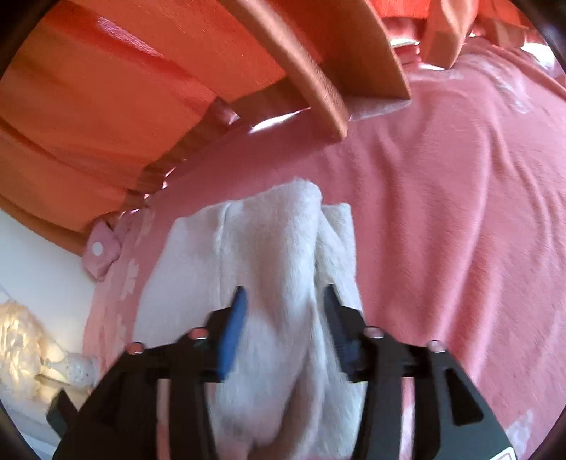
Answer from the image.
point (353, 125) z-depth (inches) ... 10.6
depth to the small pink cushion at pixel (101, 253) (inches) ... 21.1
point (236, 276) depth from viewpoint (inches) ... 6.5
distance camera to the white garment at pixel (279, 255) (inches) ... 5.6
point (380, 247) camera depth (inches) ... 7.2
point (265, 136) depth (from camera) (inches) ... 14.6
point-to-point distance the white garment at pixel (279, 255)–the small pink cushion at pixel (101, 253) (inches) ... 28.6
